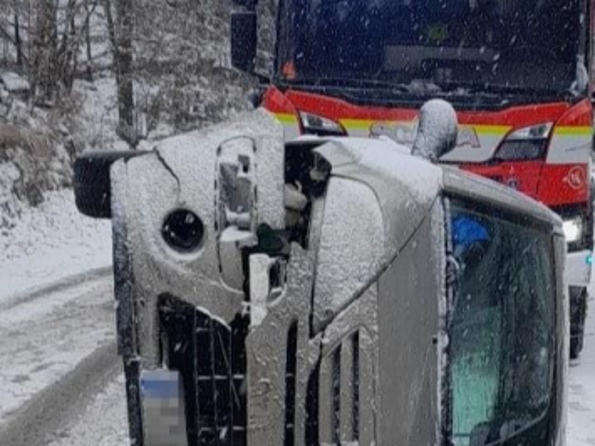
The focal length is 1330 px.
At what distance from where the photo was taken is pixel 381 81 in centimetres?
1030

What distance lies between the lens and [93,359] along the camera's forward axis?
10.1 m

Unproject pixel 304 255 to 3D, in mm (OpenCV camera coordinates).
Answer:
(18, 89, 3614)

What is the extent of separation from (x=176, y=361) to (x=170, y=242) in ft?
1.10

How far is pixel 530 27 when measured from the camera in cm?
1034

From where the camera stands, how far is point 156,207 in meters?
3.63

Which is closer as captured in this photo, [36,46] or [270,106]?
[270,106]

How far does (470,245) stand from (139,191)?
116 centimetres

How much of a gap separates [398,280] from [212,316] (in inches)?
20.4

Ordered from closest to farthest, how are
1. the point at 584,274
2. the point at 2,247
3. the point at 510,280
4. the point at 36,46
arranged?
the point at 510,280 < the point at 584,274 < the point at 2,247 < the point at 36,46

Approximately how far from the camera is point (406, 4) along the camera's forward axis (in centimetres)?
1049

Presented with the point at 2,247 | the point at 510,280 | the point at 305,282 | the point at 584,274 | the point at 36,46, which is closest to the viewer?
the point at 305,282

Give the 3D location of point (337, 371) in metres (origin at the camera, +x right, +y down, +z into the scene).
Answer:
(0.11, 0.40, 3.60)

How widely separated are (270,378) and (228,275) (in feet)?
0.99

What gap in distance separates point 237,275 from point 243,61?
7304 mm

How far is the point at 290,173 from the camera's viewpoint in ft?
12.6

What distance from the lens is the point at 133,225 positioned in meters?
3.63

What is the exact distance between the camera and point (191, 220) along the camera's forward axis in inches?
143

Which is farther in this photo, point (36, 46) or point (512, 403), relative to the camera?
point (36, 46)

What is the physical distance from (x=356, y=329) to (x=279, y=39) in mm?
7232

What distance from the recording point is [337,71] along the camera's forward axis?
1041 centimetres

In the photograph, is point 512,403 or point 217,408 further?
point 512,403

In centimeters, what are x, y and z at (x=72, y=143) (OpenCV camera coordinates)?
(-365, -129, 2184)
